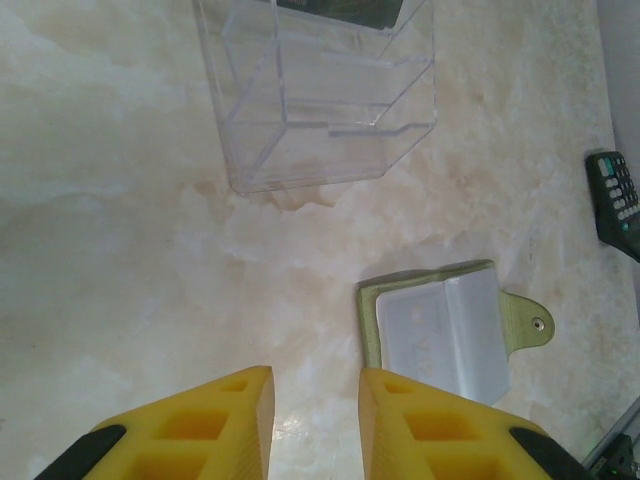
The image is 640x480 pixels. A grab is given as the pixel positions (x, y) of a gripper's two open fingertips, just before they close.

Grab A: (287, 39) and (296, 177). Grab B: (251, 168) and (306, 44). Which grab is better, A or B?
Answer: A

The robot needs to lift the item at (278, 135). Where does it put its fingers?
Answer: [[257, 20], [304, 180]]

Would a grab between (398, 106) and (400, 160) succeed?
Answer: Yes

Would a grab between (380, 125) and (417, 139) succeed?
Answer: No

